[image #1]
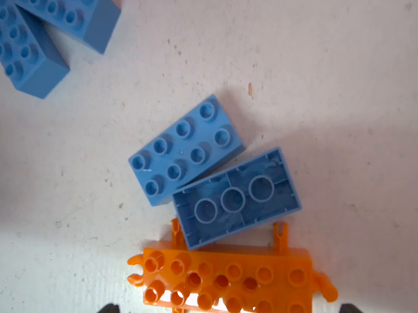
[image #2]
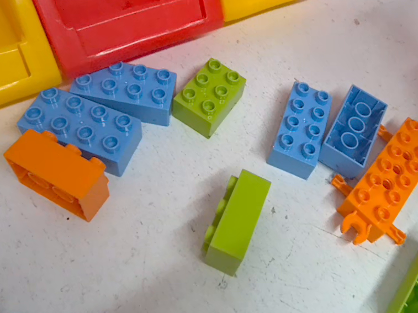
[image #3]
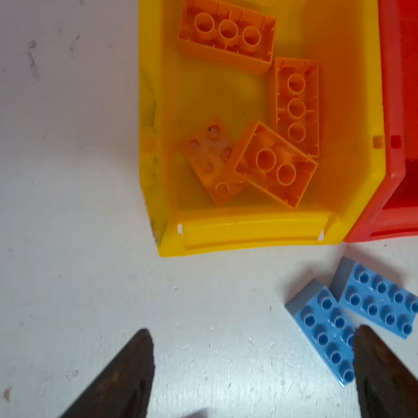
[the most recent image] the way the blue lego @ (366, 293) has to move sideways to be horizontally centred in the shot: left.
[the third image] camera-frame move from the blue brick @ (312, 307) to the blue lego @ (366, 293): 41 mm to the right, 6 mm up and 8 mm forward
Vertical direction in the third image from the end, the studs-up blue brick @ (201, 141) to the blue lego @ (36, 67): up.
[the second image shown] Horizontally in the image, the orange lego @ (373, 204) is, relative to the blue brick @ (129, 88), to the right.
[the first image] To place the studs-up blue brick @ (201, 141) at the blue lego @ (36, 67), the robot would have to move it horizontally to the left in the image.
